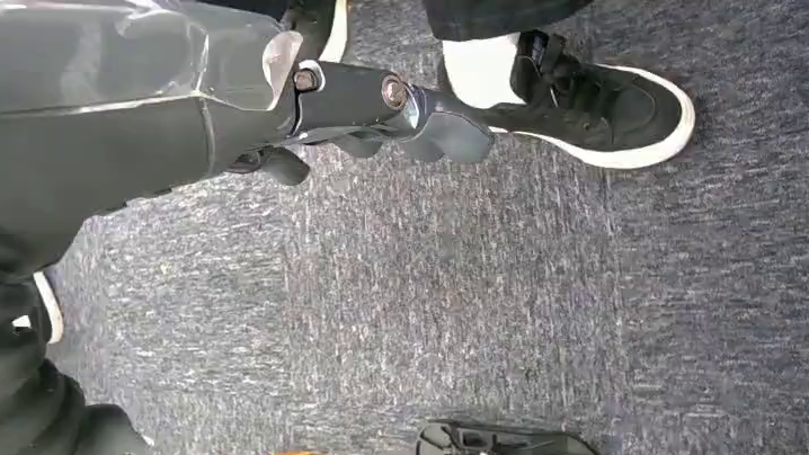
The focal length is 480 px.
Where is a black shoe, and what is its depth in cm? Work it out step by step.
Location: (609, 112)
Opposite edges: (511, 77), (688, 139)
Size in the image = √((688 - 511)² + (139 - 77)²) = 188 px
Actual size ≈ 18.7 cm
Distance = focal length · actual size / size in the image = 480 · 18.7 / 188 = 47.7 cm
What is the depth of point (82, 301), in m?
1.062
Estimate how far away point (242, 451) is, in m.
0.824
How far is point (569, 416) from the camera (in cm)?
56.7
